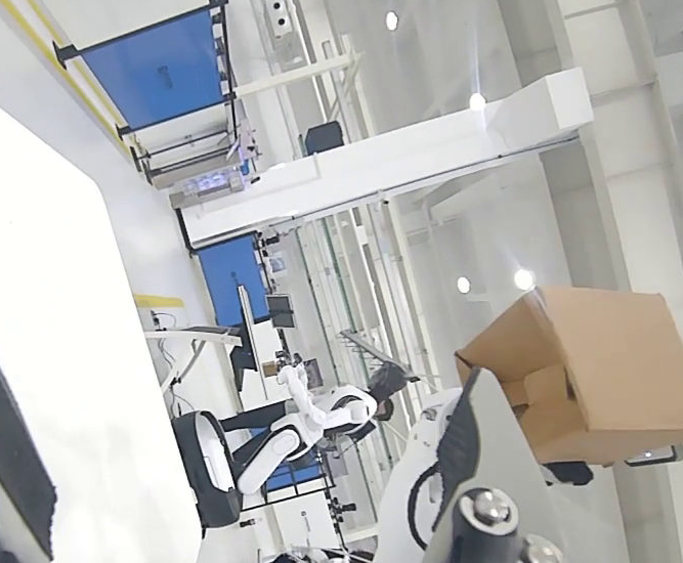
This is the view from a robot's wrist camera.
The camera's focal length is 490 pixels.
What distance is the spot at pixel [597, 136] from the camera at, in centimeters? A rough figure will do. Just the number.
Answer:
451
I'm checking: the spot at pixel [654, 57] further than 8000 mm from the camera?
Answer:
No
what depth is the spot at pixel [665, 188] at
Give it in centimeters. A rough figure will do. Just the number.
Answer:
454
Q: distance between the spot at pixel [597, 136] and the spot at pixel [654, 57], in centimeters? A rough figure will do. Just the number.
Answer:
69
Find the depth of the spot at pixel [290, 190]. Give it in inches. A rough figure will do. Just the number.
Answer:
209
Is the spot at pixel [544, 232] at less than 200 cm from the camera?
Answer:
No
